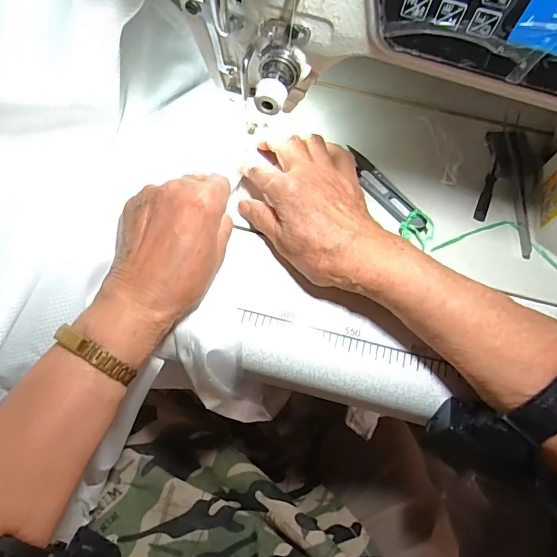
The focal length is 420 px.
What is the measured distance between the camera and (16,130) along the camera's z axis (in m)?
0.267

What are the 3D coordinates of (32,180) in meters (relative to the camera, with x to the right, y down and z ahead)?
(-0.162, -0.064, 0.275)

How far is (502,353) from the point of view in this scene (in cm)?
24.2

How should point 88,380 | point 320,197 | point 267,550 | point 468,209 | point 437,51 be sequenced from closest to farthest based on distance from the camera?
point 437,51, point 88,380, point 320,197, point 468,209, point 267,550

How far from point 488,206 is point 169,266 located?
0.266m

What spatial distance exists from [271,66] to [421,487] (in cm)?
45.0

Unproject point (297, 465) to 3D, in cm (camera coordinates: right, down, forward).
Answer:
(2.6, 25.8, 57.5)

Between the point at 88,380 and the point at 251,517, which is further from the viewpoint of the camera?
the point at 251,517

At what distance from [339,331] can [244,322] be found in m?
0.070

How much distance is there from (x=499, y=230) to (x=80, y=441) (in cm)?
34.3

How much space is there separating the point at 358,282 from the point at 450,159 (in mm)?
174

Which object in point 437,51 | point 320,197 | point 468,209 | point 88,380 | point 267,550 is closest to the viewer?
point 437,51

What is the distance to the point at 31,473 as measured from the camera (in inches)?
8.59

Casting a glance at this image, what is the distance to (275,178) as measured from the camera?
30.7 cm

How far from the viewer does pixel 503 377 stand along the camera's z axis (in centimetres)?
24.1

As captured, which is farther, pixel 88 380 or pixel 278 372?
pixel 278 372

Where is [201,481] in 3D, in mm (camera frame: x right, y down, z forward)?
(-85, 222, 458)

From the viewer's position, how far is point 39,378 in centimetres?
23.5

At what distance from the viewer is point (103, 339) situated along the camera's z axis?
24.8cm

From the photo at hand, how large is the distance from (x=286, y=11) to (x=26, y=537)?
1.004 feet

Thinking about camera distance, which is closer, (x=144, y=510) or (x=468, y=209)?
(x=468, y=209)

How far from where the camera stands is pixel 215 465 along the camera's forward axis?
449mm

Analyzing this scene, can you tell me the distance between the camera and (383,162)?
0.374 m
